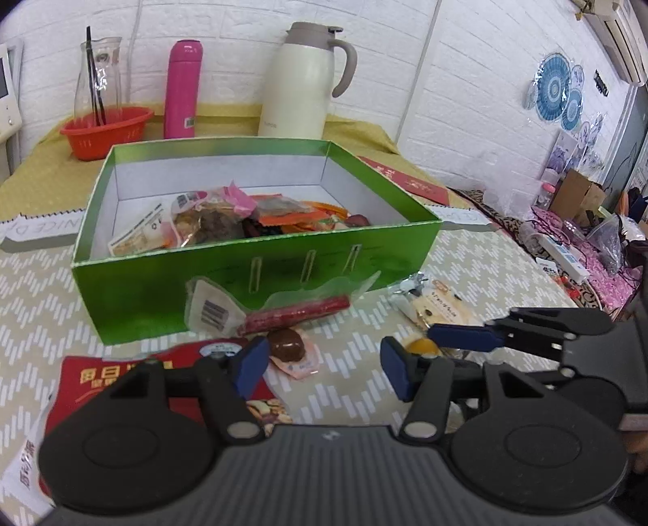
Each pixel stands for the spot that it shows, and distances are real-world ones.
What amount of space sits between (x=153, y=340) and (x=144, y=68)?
1.833ft

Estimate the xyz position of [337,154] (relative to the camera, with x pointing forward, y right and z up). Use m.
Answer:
(0.365, 0.004, 0.145)

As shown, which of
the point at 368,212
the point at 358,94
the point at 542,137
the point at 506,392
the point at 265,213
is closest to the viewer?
the point at 506,392

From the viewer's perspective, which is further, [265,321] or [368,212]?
[368,212]

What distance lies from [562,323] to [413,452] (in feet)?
0.582

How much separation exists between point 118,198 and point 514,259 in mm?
531

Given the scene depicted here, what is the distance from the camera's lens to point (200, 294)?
5.64 inches

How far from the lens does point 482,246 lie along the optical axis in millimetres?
396

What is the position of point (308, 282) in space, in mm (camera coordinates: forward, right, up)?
(210, -18, -9)

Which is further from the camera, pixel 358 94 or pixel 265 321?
pixel 358 94

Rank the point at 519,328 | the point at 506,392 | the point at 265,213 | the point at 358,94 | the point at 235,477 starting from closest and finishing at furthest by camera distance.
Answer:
1. the point at 235,477
2. the point at 506,392
3. the point at 519,328
4. the point at 265,213
5. the point at 358,94

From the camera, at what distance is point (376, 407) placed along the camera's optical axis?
174mm

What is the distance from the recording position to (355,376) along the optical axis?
19.0cm

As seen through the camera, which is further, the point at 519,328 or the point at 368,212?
the point at 368,212

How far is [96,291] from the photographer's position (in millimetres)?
126

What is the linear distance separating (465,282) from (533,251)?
0.569m

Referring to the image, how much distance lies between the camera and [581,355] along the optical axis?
0.127 metres

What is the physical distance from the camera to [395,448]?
0.053 metres

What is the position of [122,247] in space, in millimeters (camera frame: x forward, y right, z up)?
(197, -168, 17)

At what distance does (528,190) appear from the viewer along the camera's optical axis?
3.637 feet

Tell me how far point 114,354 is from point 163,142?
0.225 meters

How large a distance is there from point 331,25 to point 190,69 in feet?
1.026

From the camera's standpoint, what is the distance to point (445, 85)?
2.186 feet
